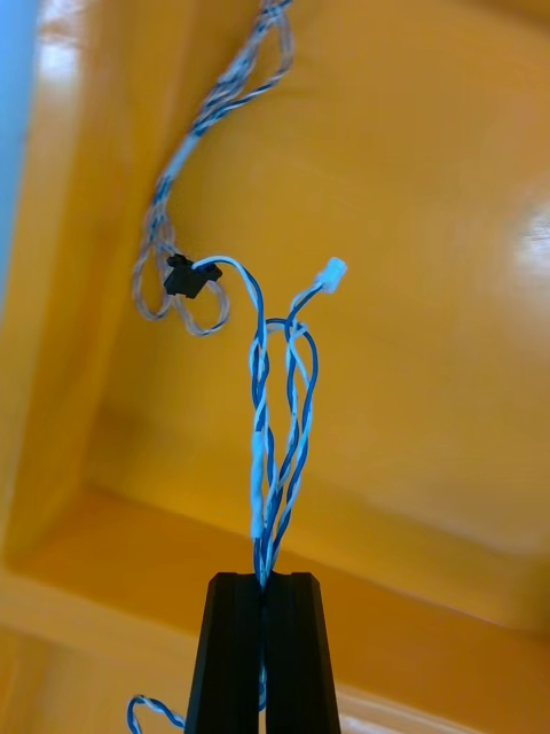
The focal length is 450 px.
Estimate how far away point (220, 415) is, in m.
0.231
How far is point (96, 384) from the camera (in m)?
0.224
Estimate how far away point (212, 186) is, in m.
0.195
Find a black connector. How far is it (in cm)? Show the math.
Location: (190, 276)
Edges: (168, 273), (216, 282)
Apparent size = sqrt((216 - 168)^2 + (282 - 273)^2) = 49 px
Actual size: about 2.2 cm
Depth = focal length * actual size / apparent size = 450 * 2.2 / 49 = 20.2 cm
